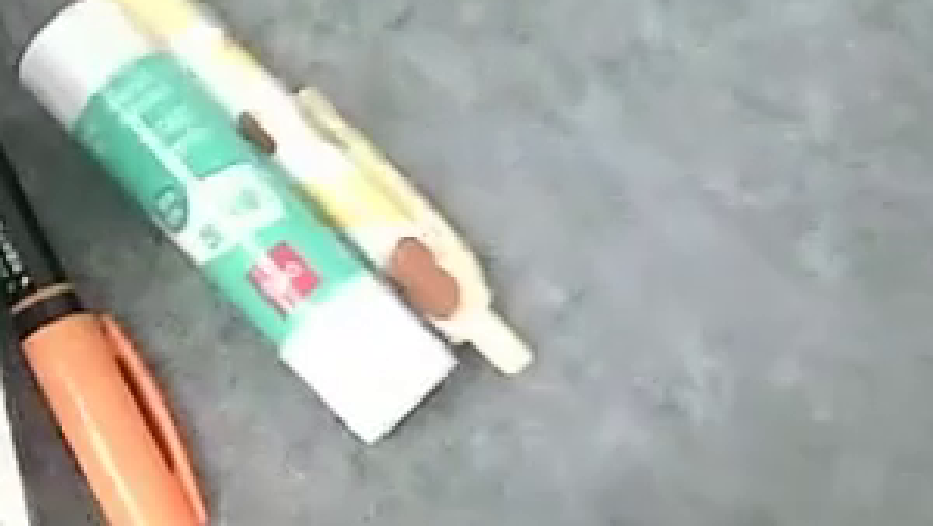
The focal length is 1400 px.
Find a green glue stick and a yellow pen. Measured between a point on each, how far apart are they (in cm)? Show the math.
Green glue stick: pixel (119, 91), depth ≈ 21.5 cm
Yellow pen: pixel (328, 160), depth ≈ 22.7 cm
Gap across the image ≈ 3.2 cm
Depth gap = 22.7 - 21.5 = 1.2 cm
Straight-line distance = sqrt(gap across the image^2 + depth gap^2) = sqrt(3.2^2 + 1.2^2) = 3.4 cm
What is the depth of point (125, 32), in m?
0.219
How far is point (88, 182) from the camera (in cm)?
23.0
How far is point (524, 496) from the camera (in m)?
0.232
